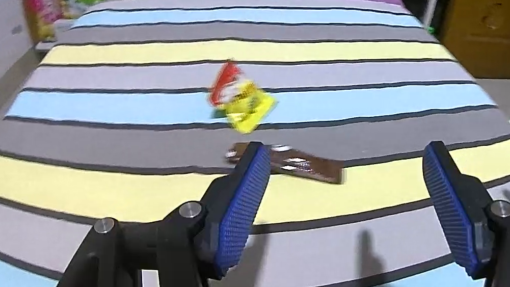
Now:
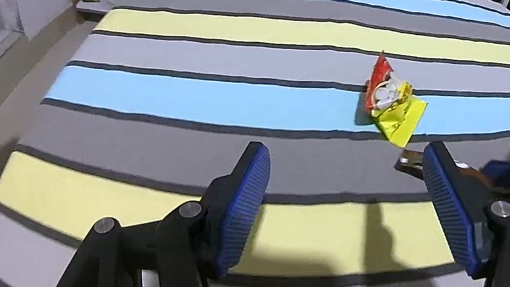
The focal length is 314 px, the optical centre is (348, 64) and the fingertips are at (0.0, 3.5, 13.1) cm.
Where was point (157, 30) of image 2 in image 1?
[84, 60]
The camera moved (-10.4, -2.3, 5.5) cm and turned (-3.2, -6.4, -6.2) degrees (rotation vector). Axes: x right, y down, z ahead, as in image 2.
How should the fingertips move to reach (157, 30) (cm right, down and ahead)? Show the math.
In image 1: (84, 60)
Lens distortion: too large to triangulate
Depth ≈ 27.1 cm
Right of the camera ≈ -19.1 cm
Down from the camera ≈ -3.4 cm
From the fingertips = (right, down, depth) - fingertips = (-19.1, -3.4, 27.1) - (0.0, 3.5, 13.1) = (-19.1, -6.9, 14.0) cm
Would the fingertips close on that exact spot? no
